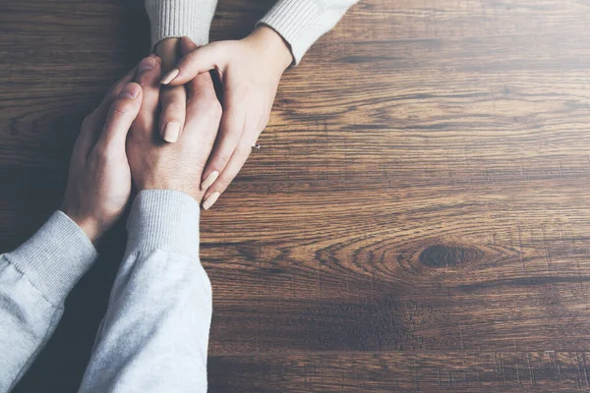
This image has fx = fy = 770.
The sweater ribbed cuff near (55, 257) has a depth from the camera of 75 cm.
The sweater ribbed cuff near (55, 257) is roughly 7 cm across.
